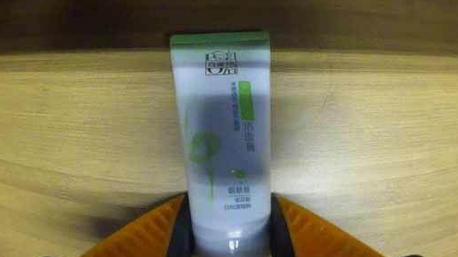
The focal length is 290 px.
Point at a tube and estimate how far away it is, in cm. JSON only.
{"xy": [237, 135], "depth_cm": 12.4}
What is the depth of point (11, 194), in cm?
14.5
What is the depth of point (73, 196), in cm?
14.6
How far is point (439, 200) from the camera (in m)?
0.143
